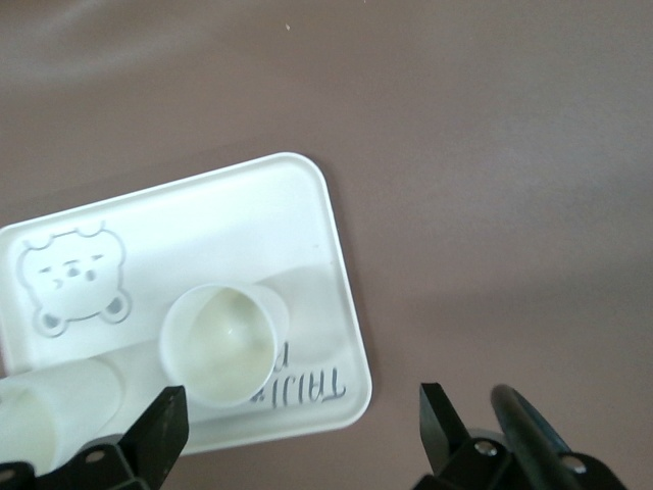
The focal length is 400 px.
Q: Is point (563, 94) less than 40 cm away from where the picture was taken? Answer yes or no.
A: Yes.
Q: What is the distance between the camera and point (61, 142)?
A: 34.2 cm.
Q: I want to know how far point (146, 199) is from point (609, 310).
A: 37.9 cm.
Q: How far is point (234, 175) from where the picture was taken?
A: 32.2 cm.
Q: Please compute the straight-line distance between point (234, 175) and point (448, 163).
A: 17.1 cm.
